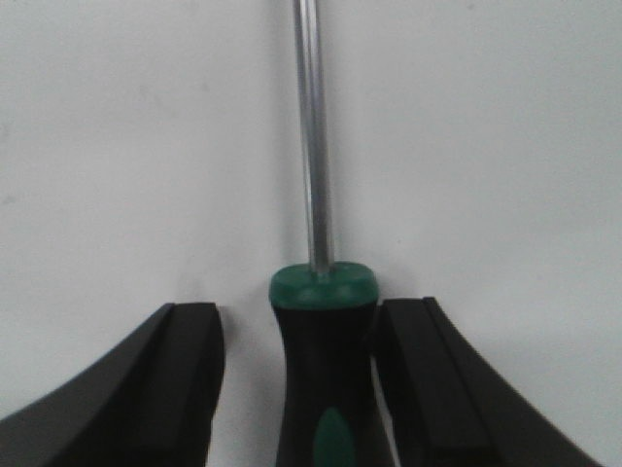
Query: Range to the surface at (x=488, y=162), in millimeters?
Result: Around 125 mm
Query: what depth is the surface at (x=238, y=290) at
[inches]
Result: Around 5.1 in
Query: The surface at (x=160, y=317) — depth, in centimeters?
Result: Around 10.5 cm
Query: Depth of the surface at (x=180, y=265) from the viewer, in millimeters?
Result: Around 129 mm
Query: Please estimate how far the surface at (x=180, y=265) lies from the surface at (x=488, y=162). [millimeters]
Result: Around 86 mm
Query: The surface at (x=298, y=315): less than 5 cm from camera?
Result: No
